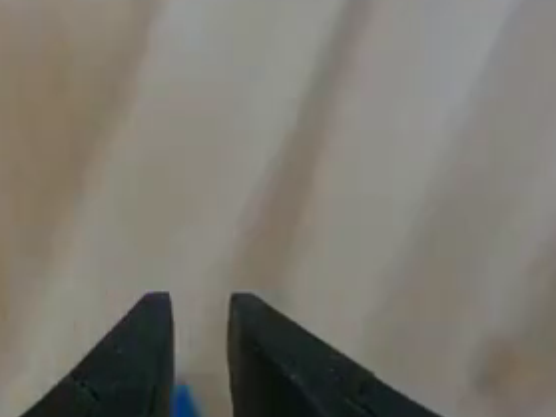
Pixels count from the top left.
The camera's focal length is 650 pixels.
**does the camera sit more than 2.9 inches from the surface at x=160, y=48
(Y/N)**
Y

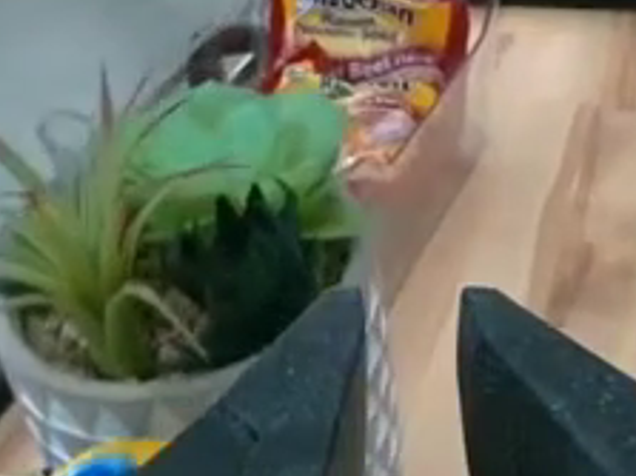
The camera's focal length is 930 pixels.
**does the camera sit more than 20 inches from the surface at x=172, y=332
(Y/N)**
N

